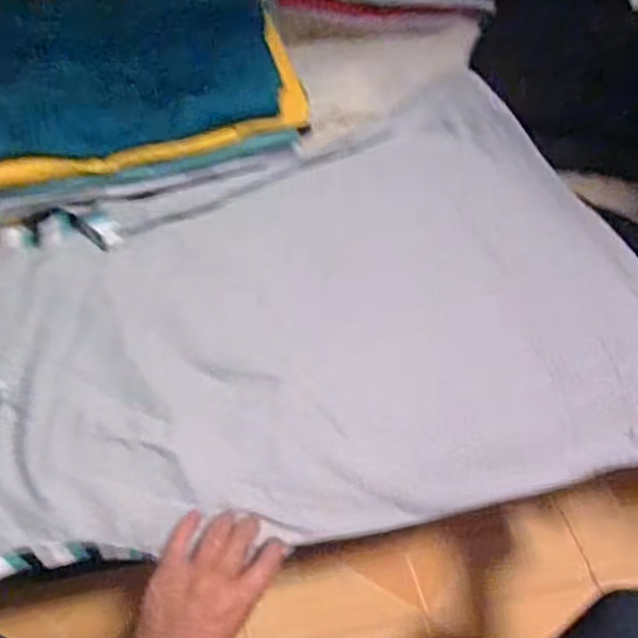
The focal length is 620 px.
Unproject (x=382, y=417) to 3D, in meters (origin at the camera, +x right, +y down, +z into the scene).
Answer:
(0.055, 0.088, 0.547)

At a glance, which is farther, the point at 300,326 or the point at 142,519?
the point at 300,326

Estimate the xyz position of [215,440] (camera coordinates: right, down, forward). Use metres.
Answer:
(-0.088, 0.103, 0.511)

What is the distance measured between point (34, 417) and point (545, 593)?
723 mm

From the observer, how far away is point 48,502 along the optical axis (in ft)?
1.522

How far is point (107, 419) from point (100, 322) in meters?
0.101

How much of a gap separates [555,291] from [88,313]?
42.1cm

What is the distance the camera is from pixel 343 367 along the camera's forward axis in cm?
54.6

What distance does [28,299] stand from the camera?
56.1 cm

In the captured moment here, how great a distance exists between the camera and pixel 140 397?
516mm

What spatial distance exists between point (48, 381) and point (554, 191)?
0.508 m

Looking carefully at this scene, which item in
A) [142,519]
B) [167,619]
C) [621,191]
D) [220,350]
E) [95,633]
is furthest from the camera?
[95,633]

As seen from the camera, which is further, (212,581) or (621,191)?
(621,191)

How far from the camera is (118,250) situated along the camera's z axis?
0.610 meters

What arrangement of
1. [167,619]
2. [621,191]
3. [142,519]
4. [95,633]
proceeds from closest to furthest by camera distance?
1. [167,619]
2. [142,519]
3. [621,191]
4. [95,633]

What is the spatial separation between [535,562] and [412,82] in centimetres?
65.5

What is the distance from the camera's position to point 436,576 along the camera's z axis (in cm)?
86.7

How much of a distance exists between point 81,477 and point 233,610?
0.161m

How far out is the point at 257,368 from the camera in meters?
0.538

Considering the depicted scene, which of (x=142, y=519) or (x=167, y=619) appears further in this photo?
(x=142, y=519)

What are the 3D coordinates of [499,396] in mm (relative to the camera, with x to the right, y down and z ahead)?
(158, 71, 564)

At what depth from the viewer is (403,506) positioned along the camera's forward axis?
533mm

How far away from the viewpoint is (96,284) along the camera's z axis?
0.582 metres
